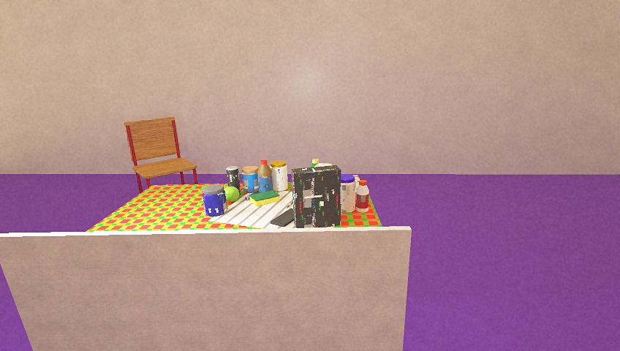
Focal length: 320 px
measured distance the jar seen at x=348, y=193 to the phone seen at x=284, y=219 (feet): 0.9
the phone seen at x=284, y=219 vs pixel x=539, y=247 farther: pixel x=539, y=247
farther item, pixel x=493, y=320 vs pixel x=251, y=200: pixel x=493, y=320
the jar seen at x=348, y=193 depth value (feet): 4.0
pixel x=331, y=225 depth (feet): 3.8
which farther pixel x=210, y=197 vs pixel x=288, y=193: pixel x=288, y=193
true distance pixel x=288, y=193 to pixel x=251, y=200 (feet): 0.6
pixel x=207, y=210 observed depth (feet): 4.1
